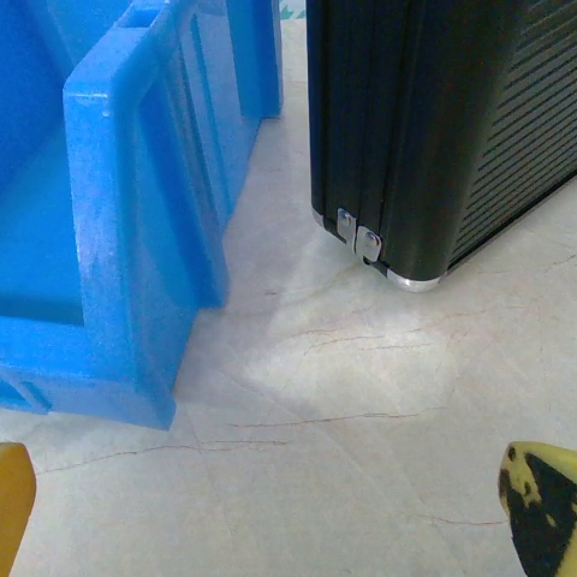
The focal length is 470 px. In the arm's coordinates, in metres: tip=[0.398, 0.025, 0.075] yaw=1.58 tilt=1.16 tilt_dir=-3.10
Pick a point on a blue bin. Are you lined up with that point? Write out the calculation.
Blue bin: at (102, 174)
Where the gripper would land if it went straight down: (284, 541)
Gap right in the picture ≈ -0.031 m
Gap up in the picture ≈ 0.048 m
Picture right, in the arm's axes = (cos(yaw), sin(yaw)) = (cos(1.58), sin(1.58)) = (-0.009, 1.000)
Picture up, in the arm's axes = (-sin(yaw), cos(yaw)) = (-1.000, -0.009)
Move = gap right · picture right + gap up · picture up = -0.031 · (-0.009, 1.000) + 0.048 · (-1.000, -0.009) = (-0.048, -0.031) m
Target = tip + move = (0.398, 0.025) + (-0.048, -0.031) = (0.350, -0.006) m
Distance to move = √((-0.048)² + (-0.031)²) = 0.057 m
Lined up (within 0.02 m)? 0.057 ≥ 0.02, so no
